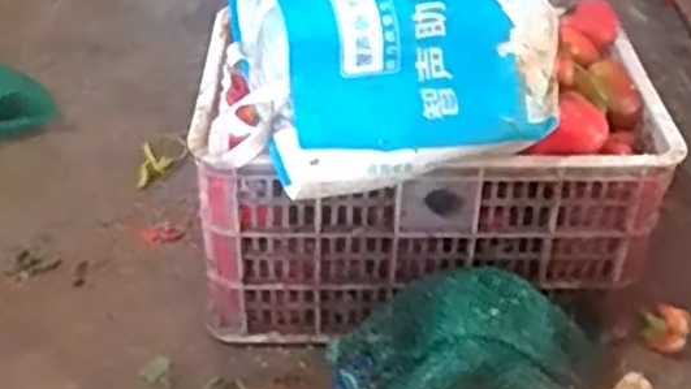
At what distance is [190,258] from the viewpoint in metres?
1.190

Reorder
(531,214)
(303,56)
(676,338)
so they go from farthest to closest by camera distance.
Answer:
(676,338), (531,214), (303,56)

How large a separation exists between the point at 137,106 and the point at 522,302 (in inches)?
33.11

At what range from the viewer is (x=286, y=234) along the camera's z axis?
0.989m

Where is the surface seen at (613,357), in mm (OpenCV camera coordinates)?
(322, 195, 1083)

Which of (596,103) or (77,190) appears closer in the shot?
(596,103)

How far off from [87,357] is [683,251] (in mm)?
795

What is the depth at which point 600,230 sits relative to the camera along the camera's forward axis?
0.985 meters

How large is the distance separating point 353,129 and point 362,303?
25.2 cm

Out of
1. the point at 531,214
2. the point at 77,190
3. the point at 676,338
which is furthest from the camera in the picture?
the point at 77,190

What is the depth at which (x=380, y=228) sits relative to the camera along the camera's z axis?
3.199 ft

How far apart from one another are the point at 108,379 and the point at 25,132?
53.7 cm

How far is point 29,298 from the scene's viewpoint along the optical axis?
115.0 centimetres

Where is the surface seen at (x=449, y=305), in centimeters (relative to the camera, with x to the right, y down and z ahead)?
(10.5, 11.1, 91.1)

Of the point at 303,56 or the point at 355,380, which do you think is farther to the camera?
the point at 355,380

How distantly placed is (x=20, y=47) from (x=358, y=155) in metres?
0.987

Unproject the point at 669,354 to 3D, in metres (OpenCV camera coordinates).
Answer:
(0.382, 0.189, 1.061)

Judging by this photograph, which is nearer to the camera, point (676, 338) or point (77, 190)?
point (676, 338)

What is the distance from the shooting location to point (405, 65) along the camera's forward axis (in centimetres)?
87.3

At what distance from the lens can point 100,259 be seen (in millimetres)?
1221

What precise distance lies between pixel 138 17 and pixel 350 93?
3.353 ft

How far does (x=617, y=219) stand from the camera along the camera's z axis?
968 millimetres

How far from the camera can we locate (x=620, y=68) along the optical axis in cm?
103.8
